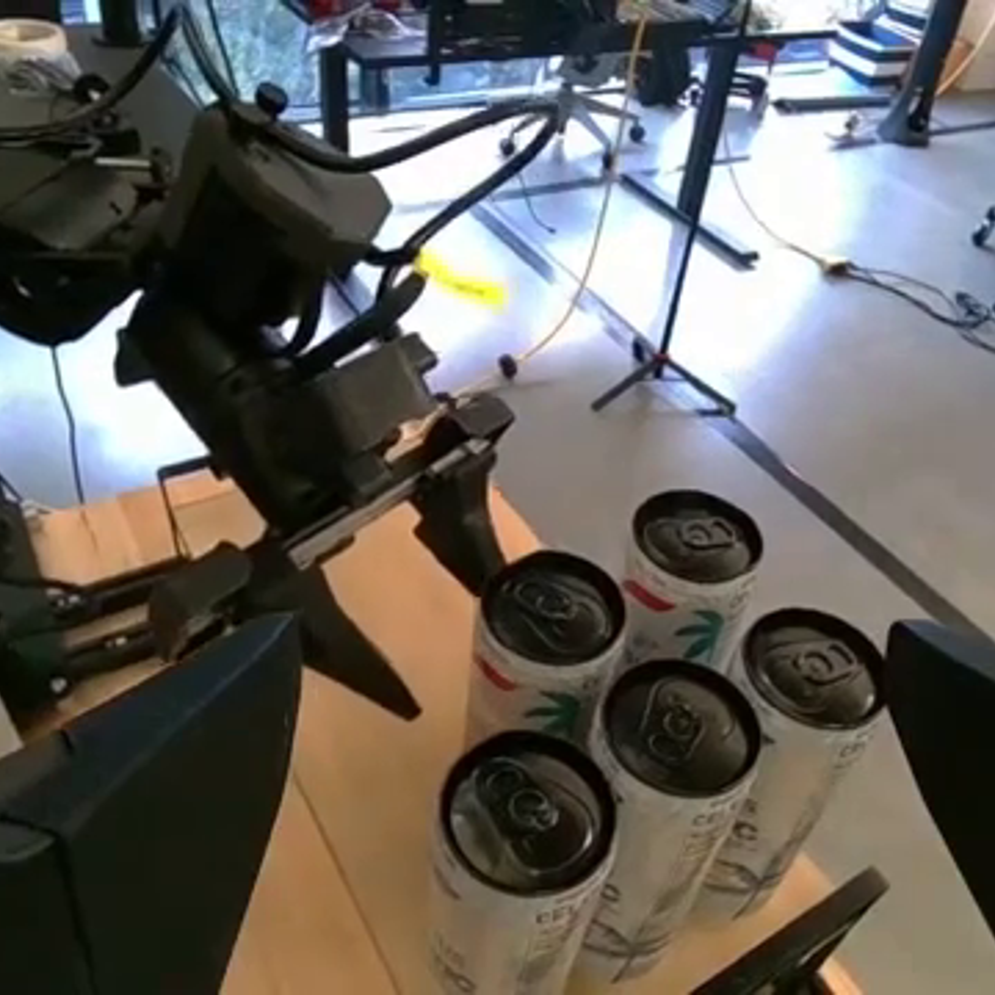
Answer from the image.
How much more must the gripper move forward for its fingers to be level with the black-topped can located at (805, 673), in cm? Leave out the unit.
18.2
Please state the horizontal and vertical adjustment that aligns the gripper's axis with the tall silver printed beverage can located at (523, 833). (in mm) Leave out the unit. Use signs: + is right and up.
-13, -130
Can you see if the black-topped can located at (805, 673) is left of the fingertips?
no
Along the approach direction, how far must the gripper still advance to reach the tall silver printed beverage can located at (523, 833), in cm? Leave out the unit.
11.6
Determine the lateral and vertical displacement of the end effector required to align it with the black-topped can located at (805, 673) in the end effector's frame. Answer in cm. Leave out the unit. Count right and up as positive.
8.7, -11.6
